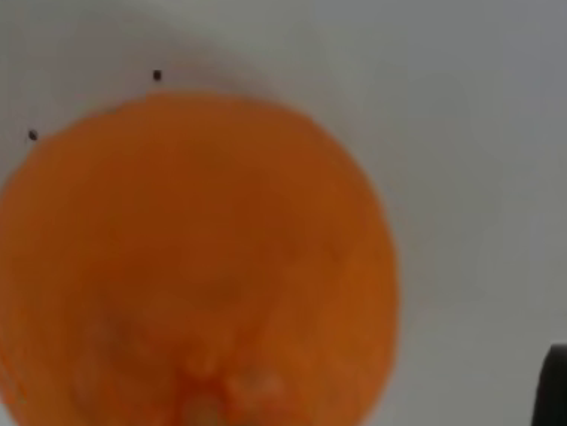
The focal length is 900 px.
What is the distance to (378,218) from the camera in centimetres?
23.2

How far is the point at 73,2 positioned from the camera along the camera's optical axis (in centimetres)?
21.4

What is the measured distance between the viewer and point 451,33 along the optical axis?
0.726 feet

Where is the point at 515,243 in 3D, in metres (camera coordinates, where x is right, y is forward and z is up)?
(0.059, 0.237, -0.008)

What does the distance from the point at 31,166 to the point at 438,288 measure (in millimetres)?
108

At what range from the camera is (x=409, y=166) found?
0.230 m

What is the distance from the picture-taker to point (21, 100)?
22.0 centimetres

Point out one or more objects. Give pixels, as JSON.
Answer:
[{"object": "orange", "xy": [185, 297]}]

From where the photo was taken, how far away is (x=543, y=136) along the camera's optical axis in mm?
230

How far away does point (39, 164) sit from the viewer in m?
0.210

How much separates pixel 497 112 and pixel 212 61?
2.81 inches

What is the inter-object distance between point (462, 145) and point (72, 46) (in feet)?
0.326

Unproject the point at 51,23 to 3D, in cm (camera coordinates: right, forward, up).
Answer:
(-5.6, 21.5, 4.6)

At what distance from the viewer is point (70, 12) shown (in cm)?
21.5

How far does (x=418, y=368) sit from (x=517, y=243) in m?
0.042
